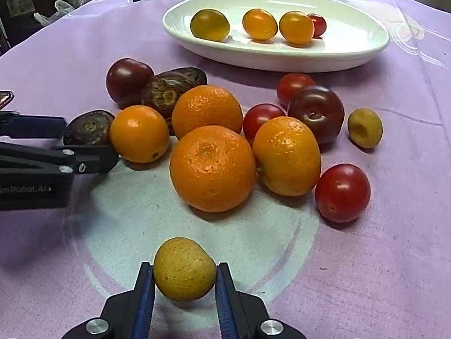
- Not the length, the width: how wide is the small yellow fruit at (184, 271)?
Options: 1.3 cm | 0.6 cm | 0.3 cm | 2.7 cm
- 2.7 cm
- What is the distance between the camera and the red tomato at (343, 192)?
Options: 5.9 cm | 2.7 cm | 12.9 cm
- 12.9 cm
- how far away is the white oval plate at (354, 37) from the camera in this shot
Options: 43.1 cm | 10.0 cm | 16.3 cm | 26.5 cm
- 26.5 cm
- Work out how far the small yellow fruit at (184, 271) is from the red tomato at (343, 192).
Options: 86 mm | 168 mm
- 86 mm
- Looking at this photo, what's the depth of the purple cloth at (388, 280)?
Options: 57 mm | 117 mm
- 117 mm
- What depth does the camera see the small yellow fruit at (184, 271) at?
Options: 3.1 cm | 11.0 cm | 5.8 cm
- 11.0 cm
